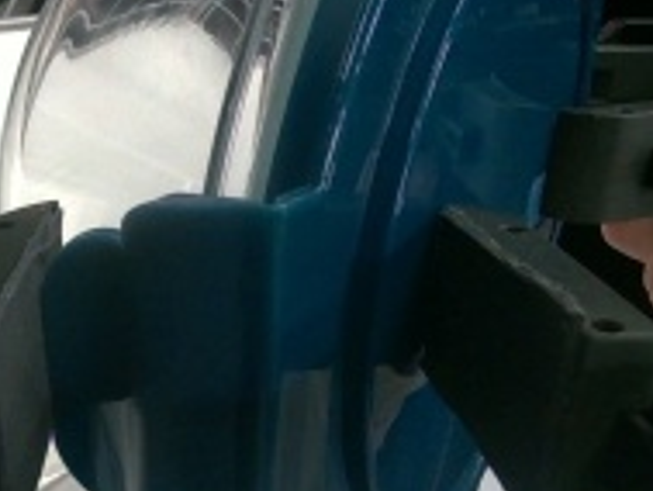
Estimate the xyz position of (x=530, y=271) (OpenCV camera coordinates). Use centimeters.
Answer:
(2.3, 0.3, 9.3)

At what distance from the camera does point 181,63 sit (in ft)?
0.34

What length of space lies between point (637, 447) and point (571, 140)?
0.09 metres

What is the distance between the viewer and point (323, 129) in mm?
89

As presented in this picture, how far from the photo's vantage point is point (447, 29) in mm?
102

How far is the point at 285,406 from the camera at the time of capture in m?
0.09

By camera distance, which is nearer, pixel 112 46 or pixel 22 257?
pixel 22 257

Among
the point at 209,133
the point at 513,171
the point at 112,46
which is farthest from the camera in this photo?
the point at 513,171

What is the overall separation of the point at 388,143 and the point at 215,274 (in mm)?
29

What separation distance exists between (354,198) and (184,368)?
1.15 inches

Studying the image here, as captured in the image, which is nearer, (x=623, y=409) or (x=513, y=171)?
(x=623, y=409)

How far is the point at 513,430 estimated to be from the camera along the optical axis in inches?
3.64

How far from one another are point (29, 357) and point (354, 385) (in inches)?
1.66

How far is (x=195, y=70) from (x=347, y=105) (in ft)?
0.08

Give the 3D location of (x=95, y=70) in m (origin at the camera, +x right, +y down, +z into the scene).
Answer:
(-0.038, -0.029, 0.121)

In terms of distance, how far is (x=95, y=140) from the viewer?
0.12 m

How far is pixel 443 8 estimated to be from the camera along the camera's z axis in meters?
0.10

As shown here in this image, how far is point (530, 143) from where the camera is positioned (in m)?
0.15

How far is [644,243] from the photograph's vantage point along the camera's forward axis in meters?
0.26

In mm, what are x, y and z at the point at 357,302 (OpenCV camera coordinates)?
(4, 7, 99)

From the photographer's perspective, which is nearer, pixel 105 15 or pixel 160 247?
pixel 160 247

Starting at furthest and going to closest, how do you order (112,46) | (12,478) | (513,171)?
(513,171)
(112,46)
(12,478)

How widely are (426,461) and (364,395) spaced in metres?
0.04
